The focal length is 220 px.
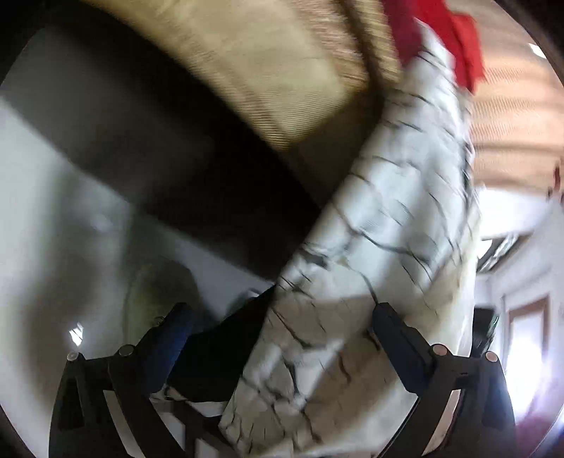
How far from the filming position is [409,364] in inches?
2.32

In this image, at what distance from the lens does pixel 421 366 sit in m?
0.052

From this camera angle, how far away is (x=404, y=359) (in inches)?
2.47

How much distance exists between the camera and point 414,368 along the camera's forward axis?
5.5cm

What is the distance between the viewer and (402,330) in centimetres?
6.9
